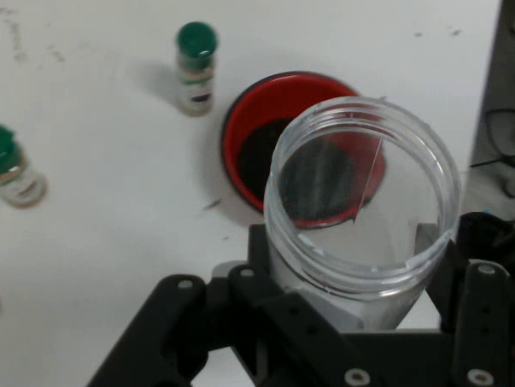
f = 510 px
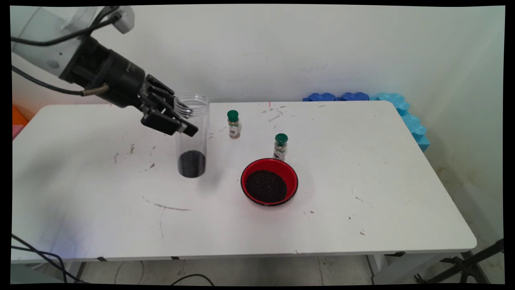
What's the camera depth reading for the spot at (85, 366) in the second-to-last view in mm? 442 millimeters, roughly.
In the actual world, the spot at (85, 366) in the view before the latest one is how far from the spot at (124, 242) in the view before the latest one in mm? Looks like 110 millimeters.
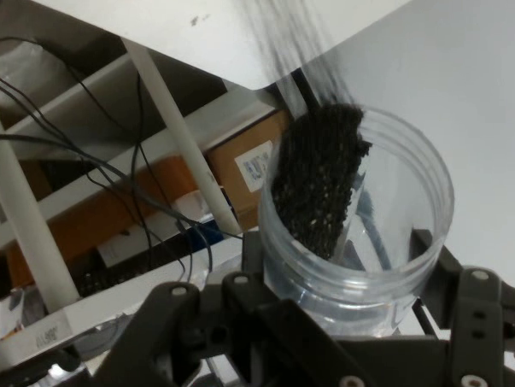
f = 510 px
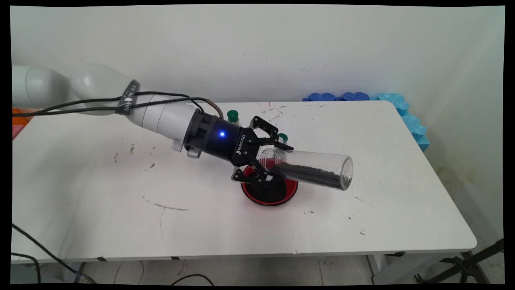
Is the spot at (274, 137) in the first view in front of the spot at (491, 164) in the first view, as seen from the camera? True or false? True
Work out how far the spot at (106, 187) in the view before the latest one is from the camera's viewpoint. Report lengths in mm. The camera is 1186 millimeters from the spot at (106, 187) in the view before the latest one.
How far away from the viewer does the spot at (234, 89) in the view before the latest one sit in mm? Estimated at 1089 millimeters.
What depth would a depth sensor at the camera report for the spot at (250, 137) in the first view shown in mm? Its depth is about 503 millimeters.
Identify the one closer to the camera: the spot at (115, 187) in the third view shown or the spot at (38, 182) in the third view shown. The spot at (115, 187) in the third view shown.
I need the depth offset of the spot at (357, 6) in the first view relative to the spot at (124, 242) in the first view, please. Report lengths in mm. About 121 millimeters.
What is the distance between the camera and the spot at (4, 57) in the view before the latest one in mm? Approximately 1283 millimeters.
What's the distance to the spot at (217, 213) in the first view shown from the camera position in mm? Approximately 500 millimeters.
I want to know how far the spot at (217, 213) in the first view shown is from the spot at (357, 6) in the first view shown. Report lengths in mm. They're about 301 millimeters apart.
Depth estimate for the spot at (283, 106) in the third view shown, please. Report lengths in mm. I'd say 1199 millimeters.
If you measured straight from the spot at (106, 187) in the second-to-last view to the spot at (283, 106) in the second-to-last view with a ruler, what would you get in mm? roughly 445 millimeters
